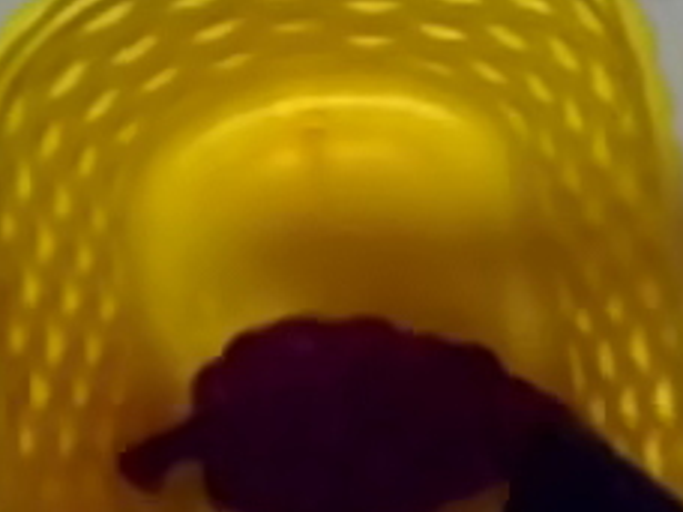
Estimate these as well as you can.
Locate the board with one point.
board not found
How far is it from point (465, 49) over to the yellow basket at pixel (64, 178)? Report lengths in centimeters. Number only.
12.7
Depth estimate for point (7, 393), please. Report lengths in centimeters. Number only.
28.5
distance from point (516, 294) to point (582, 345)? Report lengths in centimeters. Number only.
3.2
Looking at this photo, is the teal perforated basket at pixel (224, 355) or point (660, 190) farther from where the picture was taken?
no teal perforated basket in this image
